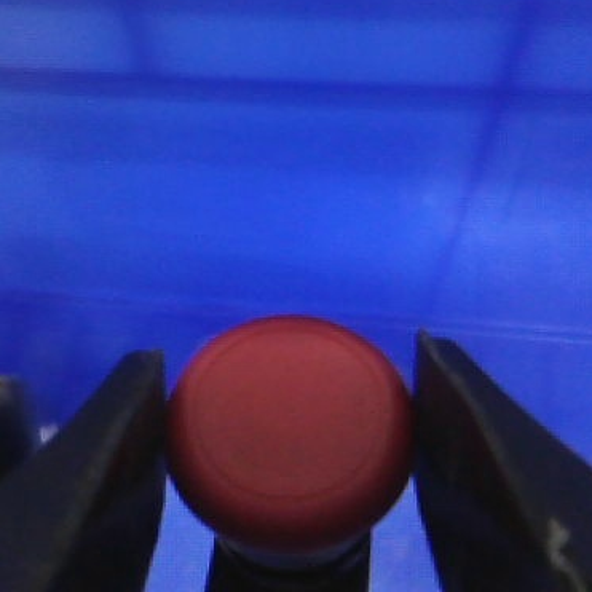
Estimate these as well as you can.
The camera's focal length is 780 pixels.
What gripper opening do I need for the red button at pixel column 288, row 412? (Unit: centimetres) 3.1 centimetres
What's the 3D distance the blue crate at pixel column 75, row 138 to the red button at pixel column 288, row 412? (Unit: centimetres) 10.3 centimetres
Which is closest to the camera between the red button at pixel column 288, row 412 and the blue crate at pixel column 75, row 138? the red button
